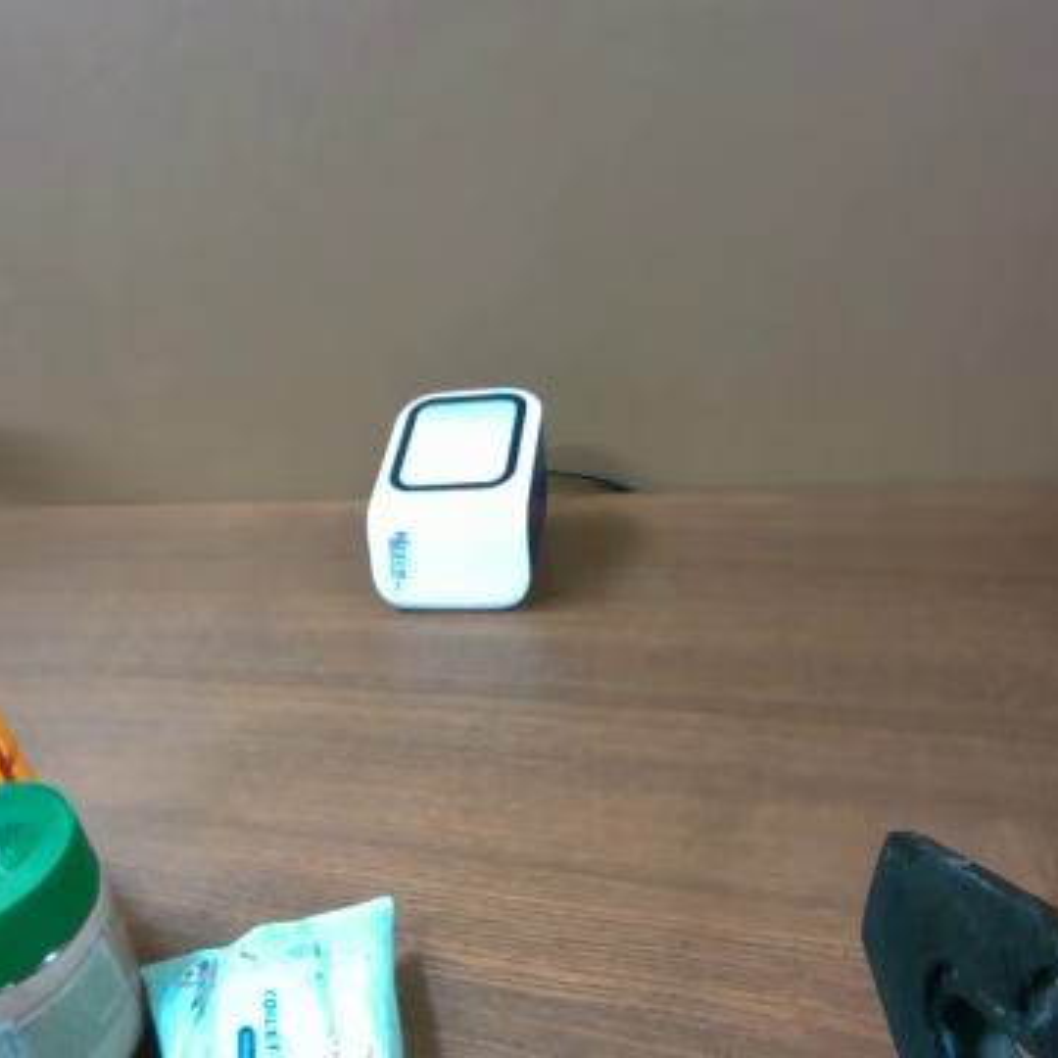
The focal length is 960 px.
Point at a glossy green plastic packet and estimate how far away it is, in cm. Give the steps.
Location: (289, 994)
Edge pixels: (152, 992), (392, 977)
Size in pixels = √((392 − 152)² + (992 − 977)²) = 240 px
Physical size ≈ 7.2 cm
Depth = focal length × physical size ÷ size in pixels = 960 × 7.2 ÷ 240 = 28.8 cm
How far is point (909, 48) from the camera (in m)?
0.477
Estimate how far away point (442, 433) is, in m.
0.552
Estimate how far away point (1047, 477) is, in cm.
55.3
